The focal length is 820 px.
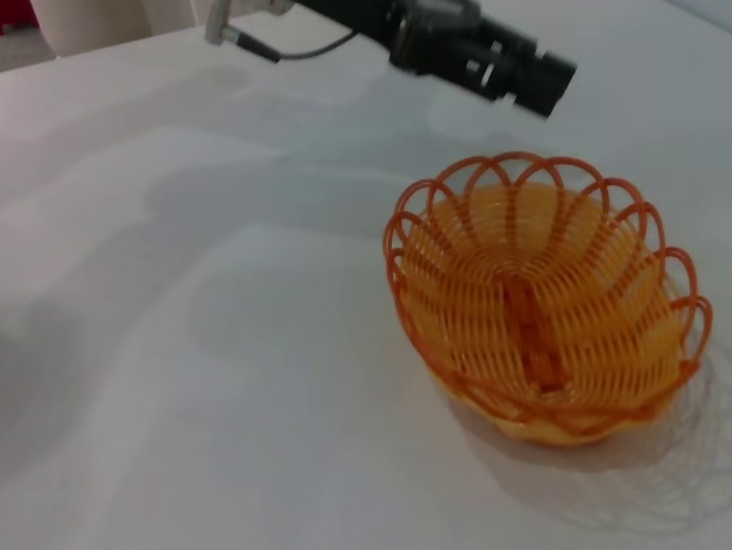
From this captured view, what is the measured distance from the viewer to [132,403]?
37.8cm

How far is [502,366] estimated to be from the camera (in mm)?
354

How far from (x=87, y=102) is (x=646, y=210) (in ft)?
1.493

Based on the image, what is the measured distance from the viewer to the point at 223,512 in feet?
1.057

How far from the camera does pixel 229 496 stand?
0.328m

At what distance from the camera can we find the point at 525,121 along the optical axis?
54.2cm

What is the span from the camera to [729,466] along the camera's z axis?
12.14 inches

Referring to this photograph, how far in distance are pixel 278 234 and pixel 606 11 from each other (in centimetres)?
37.0

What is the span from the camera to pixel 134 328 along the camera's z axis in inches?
16.56

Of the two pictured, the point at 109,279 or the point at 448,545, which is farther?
the point at 109,279

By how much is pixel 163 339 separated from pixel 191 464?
8.6cm

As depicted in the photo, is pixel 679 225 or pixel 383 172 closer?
pixel 679 225

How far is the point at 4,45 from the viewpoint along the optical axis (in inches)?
120.02

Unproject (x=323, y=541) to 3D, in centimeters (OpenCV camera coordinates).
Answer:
(-1.6, 9.8, 30.6)

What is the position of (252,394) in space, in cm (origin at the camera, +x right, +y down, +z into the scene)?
(-5.1, 5.4, 37.2)

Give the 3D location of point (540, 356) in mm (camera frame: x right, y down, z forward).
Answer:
(77, 35, 358)

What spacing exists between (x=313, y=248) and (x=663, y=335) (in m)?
0.199

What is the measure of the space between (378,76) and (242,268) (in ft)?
0.793

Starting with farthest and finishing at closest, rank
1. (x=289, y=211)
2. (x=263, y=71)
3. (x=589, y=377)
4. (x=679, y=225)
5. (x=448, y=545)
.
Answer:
(x=263, y=71), (x=289, y=211), (x=679, y=225), (x=589, y=377), (x=448, y=545)

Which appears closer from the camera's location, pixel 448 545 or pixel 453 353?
pixel 448 545

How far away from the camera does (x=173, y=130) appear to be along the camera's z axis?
596 millimetres

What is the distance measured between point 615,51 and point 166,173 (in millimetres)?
337

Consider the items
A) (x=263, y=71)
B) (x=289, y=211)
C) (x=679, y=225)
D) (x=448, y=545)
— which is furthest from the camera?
(x=263, y=71)
